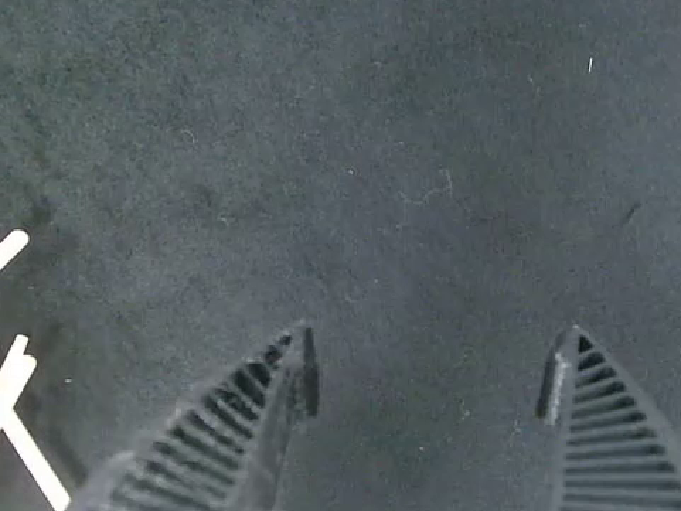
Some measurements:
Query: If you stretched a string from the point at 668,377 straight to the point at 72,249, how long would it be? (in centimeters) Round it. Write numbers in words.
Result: Twenty-two centimetres
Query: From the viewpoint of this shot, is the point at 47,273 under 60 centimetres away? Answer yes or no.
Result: Yes
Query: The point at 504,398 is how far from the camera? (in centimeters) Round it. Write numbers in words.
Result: Twenty-three centimetres
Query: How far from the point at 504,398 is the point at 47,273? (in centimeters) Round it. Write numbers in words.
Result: Seventeen centimetres
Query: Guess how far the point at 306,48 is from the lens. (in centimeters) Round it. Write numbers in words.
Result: Twenty-two centimetres
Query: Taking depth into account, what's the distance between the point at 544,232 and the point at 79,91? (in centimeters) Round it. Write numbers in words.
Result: Seventeen centimetres
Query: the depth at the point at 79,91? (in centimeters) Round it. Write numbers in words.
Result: Twenty-two centimetres
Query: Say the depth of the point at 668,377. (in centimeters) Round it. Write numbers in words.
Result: Twenty-three centimetres
